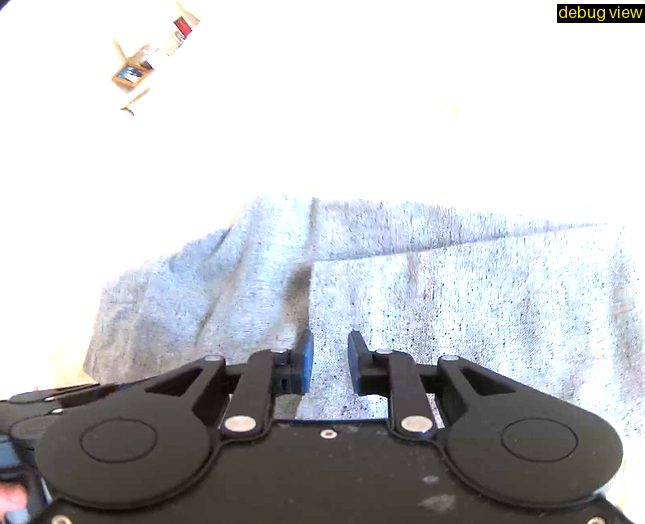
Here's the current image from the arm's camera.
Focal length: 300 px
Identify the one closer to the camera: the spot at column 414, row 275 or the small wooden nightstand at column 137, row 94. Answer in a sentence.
The spot at column 414, row 275 is nearer.
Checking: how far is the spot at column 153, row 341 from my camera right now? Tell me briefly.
294 mm.
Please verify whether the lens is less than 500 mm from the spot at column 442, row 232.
Yes
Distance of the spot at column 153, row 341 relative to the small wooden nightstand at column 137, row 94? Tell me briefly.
Best guess: 1623 mm.
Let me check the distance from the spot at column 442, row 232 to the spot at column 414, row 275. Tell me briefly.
Just about 40 mm.
